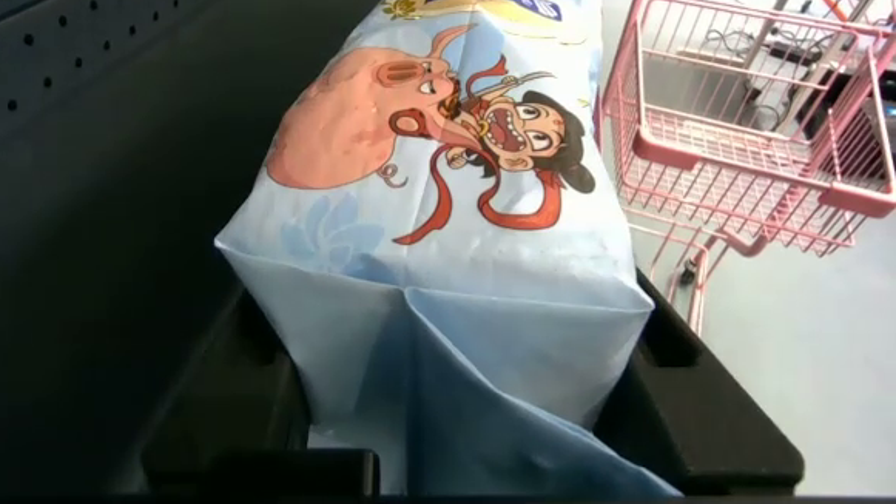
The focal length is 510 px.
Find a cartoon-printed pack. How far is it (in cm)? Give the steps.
Location: (424, 242)
Endpoints: (236, 269), (620, 211)
Apparent span = sqrt((620 - 236)^2 + (269 - 211)^2) = 388 px
Physical span ≈ 6.1 cm
Depth = focal length * physical span / apparent span = 510 * 6.1 / 388 = 8.0 cm
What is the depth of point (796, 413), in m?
1.016
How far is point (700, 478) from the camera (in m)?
0.063
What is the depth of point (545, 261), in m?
0.071
